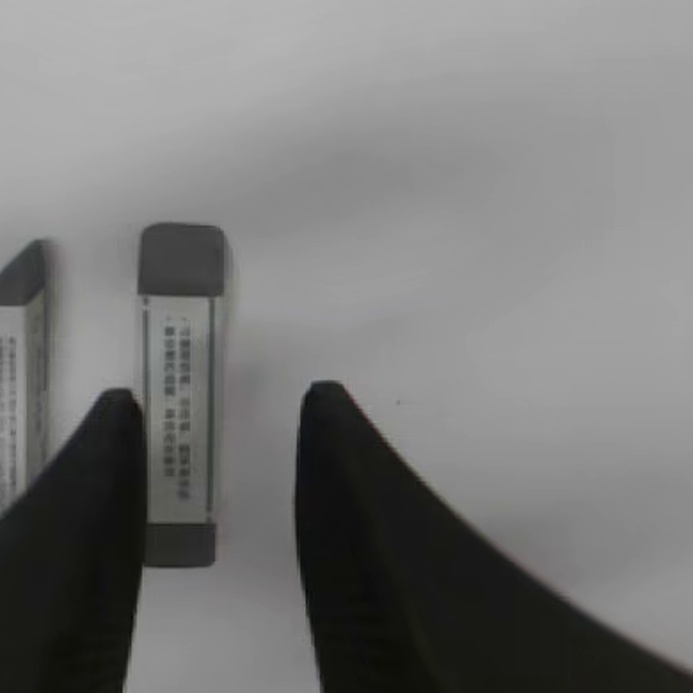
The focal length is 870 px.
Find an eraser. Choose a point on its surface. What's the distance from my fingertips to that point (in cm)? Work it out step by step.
Where the fingertips would meet: at (224, 455), depth ≈ 12.1 cm
Eraser: at (180, 253), depth ≈ 15.7 cm
Ahead = object depth - fingertip depth = 15.7 - 12.1 = 3.6 cm
Right of the fingertips ≈ -0.8 cm
Down from the fingertips ≈ -2.9 cm
Total distance = sqrt(ahead^2 + right^2 + down^2) = sqrt(3.6^2 + (-0.8)^2 + (-2.9)^2) = 4.7 cm
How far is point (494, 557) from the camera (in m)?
0.079
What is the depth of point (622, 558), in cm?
17.7
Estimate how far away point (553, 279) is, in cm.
16.3
